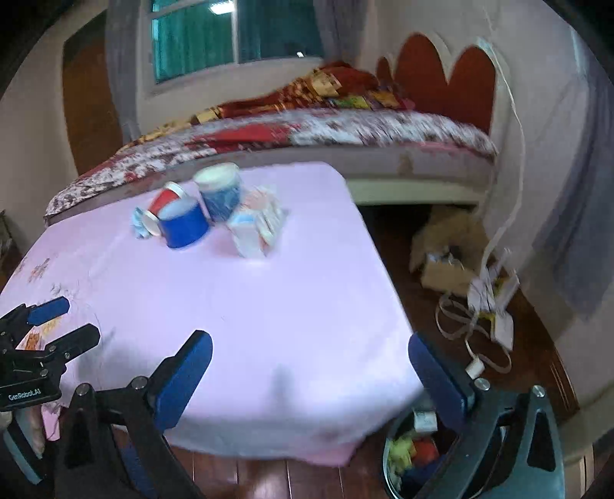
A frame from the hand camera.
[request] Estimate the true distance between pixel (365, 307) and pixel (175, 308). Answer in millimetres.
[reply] 203
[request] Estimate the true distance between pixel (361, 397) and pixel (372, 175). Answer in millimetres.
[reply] 661
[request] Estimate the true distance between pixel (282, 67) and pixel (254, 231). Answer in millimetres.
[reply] 2008
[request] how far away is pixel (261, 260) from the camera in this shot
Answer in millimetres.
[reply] 282
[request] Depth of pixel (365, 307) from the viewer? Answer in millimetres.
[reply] 218
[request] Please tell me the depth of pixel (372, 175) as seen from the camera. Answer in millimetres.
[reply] 678
